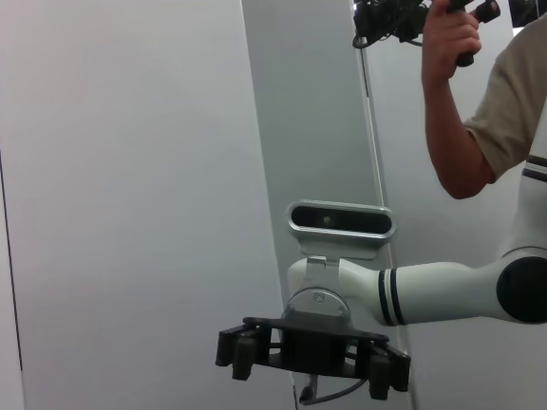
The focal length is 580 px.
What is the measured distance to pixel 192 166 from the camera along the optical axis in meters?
0.869

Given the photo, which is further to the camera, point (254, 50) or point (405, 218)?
point (254, 50)

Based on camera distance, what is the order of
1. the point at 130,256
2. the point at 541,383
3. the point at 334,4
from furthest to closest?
the point at 334,4, the point at 541,383, the point at 130,256

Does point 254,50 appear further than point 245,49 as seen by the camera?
Yes

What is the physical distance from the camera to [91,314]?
2.759 feet

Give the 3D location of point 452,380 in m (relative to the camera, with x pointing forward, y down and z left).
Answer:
(1.245, 0.377, -0.384)

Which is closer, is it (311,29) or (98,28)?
(98,28)

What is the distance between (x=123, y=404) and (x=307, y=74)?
0.902 m

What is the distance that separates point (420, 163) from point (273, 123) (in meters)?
0.385

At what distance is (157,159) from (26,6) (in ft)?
1.025

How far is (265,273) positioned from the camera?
0.854m

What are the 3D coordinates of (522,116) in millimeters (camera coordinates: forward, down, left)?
(920, -140, -392)

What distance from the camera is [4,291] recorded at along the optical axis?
82.3 cm

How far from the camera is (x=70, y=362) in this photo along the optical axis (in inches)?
32.74

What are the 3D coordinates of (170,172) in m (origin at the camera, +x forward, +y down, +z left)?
(0.867, -0.049, 0.154)

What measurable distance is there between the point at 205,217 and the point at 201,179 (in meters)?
0.058

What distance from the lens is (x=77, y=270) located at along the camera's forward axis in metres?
0.849

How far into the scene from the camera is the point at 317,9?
1.424 m

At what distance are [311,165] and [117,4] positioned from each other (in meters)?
0.647

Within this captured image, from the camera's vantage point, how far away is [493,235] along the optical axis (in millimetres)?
1269

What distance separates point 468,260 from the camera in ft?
4.177

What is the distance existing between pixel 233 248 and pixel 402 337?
58.5 cm

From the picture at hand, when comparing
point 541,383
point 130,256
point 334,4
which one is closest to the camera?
point 130,256
